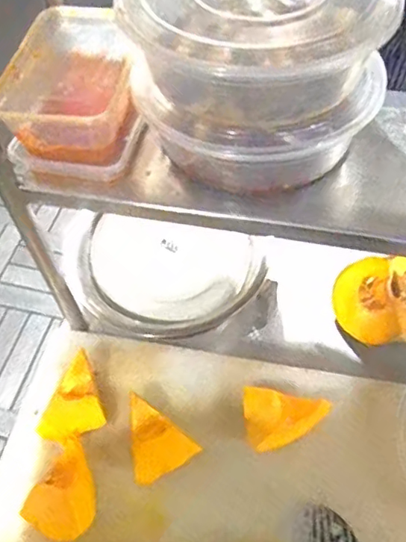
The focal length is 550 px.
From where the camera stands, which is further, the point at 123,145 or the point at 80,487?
the point at 80,487

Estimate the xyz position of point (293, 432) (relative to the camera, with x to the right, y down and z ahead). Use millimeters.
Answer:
(113, 200, 684)

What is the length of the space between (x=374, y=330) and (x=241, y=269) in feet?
0.652

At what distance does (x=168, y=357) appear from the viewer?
2.493ft

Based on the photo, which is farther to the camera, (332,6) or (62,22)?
(62,22)

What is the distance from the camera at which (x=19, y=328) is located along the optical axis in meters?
1.705

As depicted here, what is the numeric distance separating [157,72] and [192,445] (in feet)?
1.442

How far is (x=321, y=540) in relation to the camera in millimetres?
612

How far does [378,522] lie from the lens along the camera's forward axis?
0.650 meters

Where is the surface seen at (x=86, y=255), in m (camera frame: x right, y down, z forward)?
(-0.168, -0.022, 0.792)

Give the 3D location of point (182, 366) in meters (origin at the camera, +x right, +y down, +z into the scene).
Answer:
(-0.028, 0.130, 0.755)

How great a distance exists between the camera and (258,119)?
0.466 m

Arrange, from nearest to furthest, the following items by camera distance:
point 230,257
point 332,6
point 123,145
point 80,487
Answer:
point 332,6 < point 123,145 < point 80,487 < point 230,257

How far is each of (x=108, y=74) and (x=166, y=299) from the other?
0.345m

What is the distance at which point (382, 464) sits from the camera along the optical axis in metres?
0.677

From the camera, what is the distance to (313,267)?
77.6cm

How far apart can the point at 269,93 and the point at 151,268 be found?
375 millimetres

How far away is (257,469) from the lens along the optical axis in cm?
69.2

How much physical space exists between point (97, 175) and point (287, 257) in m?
0.335

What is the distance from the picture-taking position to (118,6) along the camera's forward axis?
46.1 cm

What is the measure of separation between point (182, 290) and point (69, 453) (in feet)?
0.827

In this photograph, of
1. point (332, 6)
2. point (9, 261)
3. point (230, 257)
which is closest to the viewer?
point (332, 6)

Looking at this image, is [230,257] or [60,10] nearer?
[60,10]
